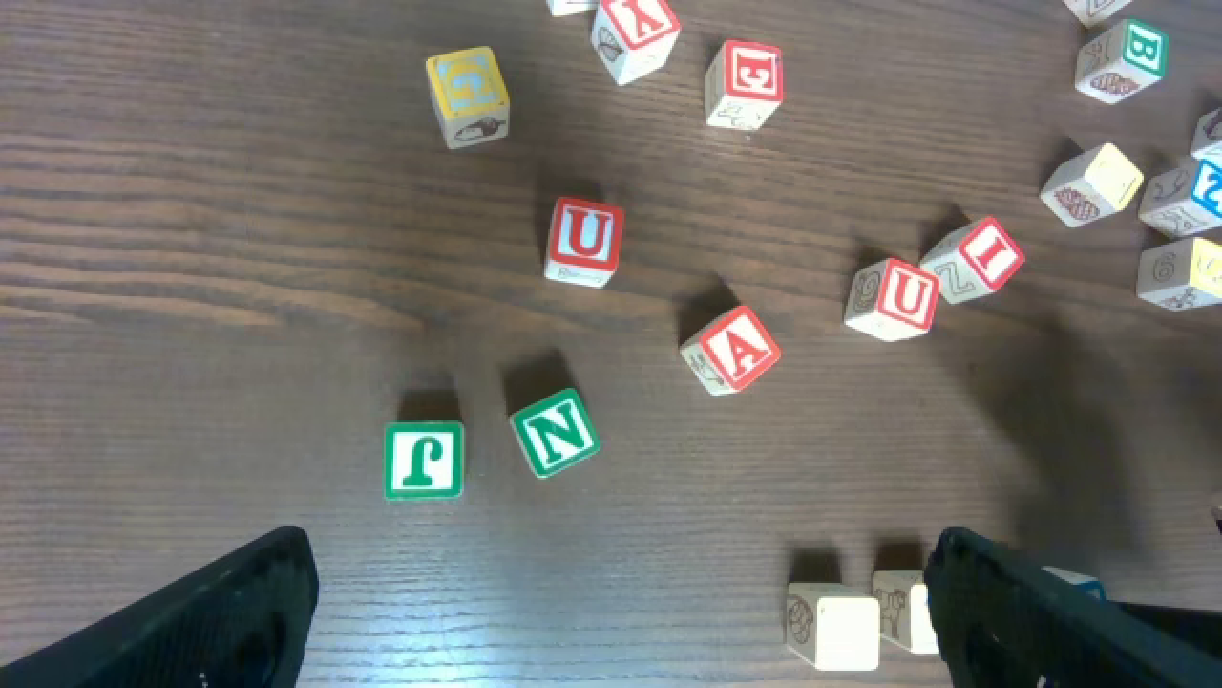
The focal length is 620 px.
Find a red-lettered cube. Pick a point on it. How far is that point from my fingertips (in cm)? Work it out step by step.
Where the fingertips would meet: at (608, 564), depth ≈ 9.5 cm
Red-lettered cube: at (732, 352), depth ≈ 28.0 cm
Forward = object depth - fingertip depth = 28.0 - 9.5 = 18.5 cm
Right of the fingertips ≈ 5.4 cm
Down from the fingertips ≈ -3.0 cm
Distance = sqrt(forward^2 + right^2 + down^2) = sqrt(18.5^2 + 5.4^2 + (-3.0)^2) = 19.5 cm
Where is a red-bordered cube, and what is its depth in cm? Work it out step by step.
Pixel: (587, 222)
Edges: (578, 282), (591, 201)
Apparent span = sqrt((591 - 578)^2 + (282 - 201)^2) = 82 px
Real span ≈ 3.7 cm
Distance = focal length * real span / apparent span = 620 * 3.7 / 82 = 28.0 cm
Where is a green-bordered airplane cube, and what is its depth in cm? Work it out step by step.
Pixel: (554, 429)
Edges: (524, 448), (588, 418)
Apparent span = sqrt((588 - 524)^2 + (448 - 418)^2) = 71 px
Real span ≈ 2.9 cm
Distance = focal length * real span / apparent span = 620 * 2.9 / 71 = 25.3 cm
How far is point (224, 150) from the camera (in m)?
0.28
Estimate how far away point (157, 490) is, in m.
0.26
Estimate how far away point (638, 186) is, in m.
0.32
